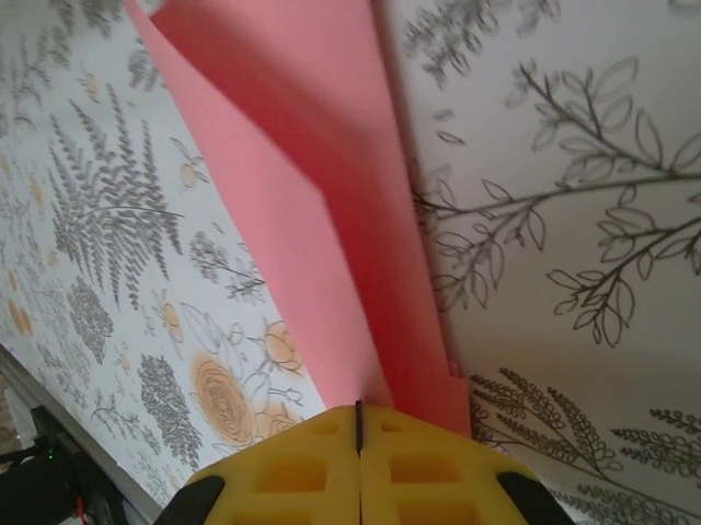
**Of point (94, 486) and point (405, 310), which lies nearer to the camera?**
Point (405, 310)

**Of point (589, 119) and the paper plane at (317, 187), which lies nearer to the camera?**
Point (589, 119)

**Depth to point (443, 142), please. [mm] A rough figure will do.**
82 mm

